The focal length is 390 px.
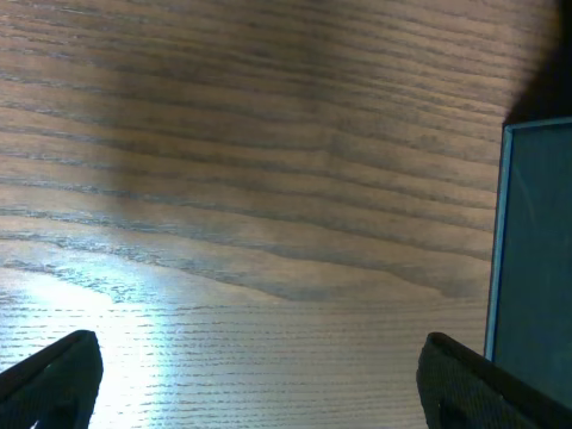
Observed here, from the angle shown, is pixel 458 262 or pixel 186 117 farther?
pixel 458 262

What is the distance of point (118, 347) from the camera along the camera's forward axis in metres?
0.162

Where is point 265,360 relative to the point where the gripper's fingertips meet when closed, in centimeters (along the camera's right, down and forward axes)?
(-0.2, 3.5, 8.8)

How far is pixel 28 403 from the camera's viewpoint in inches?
2.51

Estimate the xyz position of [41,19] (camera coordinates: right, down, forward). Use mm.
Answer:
(-92, -73, 138)

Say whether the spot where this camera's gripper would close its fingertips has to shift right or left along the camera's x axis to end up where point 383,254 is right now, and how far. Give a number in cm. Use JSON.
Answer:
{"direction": "right", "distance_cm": 5.5}

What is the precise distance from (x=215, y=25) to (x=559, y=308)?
0.188 m

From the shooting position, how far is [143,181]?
0.156 m

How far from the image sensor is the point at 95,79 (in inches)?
5.74

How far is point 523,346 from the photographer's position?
191 millimetres

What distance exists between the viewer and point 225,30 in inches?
6.20

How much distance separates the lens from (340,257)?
7.32 inches

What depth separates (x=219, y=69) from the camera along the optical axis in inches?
6.25

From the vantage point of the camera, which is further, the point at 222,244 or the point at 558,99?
the point at 558,99

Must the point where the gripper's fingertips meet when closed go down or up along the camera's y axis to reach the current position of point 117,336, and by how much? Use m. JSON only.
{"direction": "down", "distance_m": 0.019}

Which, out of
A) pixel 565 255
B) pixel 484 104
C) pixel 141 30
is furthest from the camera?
pixel 484 104

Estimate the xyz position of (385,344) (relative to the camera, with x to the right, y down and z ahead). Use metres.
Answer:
(0.050, 0.066, 0.200)

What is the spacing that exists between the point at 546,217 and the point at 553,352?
59 mm

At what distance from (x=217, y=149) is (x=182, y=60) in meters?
0.038

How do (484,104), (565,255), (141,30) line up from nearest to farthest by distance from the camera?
(141,30)
(565,255)
(484,104)

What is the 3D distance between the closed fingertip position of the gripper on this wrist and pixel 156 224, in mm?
85

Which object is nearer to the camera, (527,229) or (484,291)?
(527,229)

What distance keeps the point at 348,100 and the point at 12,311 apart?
169 mm

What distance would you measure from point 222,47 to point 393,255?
0.408 ft

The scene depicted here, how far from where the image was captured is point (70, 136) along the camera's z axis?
146 millimetres

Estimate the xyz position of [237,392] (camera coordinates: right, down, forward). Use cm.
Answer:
(-2.3, 8.4, 18.1)
